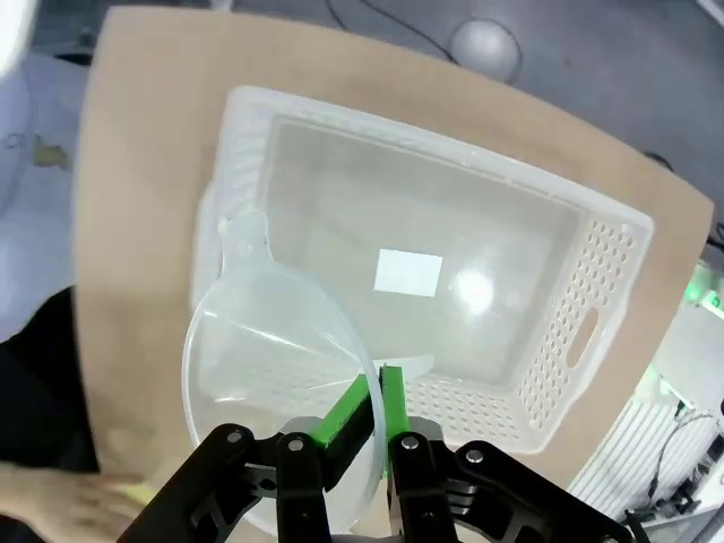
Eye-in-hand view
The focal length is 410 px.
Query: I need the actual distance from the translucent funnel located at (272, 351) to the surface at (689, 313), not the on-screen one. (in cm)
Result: 58.8 centimetres
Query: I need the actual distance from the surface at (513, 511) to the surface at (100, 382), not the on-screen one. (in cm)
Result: 43.4 centimetres
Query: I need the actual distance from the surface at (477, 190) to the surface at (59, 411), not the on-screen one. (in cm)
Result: 55.3 centimetres
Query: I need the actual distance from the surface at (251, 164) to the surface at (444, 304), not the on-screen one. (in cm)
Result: 19.0 centimetres
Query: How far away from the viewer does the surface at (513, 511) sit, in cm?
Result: 8.8 centimetres
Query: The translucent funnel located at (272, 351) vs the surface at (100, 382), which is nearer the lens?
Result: the translucent funnel located at (272, 351)
